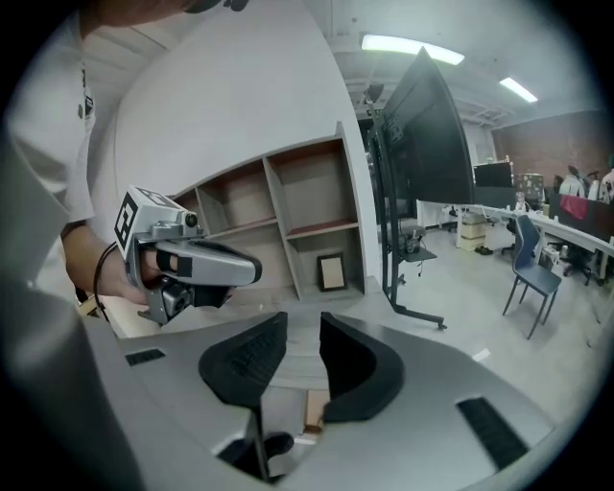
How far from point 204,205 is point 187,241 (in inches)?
19.19

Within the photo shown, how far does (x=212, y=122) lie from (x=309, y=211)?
2.164 feet

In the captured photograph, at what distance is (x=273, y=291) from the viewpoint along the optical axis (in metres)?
0.68

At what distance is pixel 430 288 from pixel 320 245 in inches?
61.75

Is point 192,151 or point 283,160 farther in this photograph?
point 192,151

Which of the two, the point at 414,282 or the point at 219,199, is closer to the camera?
the point at 219,199

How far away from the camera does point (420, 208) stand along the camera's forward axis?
280.0 cm

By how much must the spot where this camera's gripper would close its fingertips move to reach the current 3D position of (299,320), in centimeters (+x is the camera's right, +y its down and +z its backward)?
(-2.4, 21.5, -35.5)

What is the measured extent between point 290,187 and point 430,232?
3657 millimetres

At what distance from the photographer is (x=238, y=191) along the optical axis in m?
0.58

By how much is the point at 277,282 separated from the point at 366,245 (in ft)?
1.50

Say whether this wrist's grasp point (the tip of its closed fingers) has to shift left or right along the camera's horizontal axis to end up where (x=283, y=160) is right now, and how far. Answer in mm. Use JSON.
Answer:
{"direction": "left", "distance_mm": 86}

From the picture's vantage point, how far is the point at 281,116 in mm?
476

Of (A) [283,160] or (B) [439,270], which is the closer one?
(A) [283,160]

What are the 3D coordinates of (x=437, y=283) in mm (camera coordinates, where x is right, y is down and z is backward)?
(1507, 473, -1324)

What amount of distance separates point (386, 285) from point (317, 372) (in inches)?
47.13

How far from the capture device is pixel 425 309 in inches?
42.54

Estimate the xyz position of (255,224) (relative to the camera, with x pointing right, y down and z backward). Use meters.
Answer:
(-0.186, -0.063, -0.486)

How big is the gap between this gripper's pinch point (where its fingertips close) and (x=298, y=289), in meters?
0.48

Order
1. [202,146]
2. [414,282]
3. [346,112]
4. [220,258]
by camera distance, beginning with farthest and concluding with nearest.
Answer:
[414,282] > [202,146] > [346,112] > [220,258]

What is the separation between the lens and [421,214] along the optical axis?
2.85 meters

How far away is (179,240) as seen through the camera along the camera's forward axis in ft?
0.45

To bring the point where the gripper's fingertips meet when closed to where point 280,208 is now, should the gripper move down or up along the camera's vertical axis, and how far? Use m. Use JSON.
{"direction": "up", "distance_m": 0.171}

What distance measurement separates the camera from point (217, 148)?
0.54 m

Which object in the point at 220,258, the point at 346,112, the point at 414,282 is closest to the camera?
the point at 220,258

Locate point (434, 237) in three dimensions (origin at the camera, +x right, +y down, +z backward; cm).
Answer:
(265.6, -11.8, -250.2)

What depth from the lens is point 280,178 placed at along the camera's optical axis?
0.54 meters
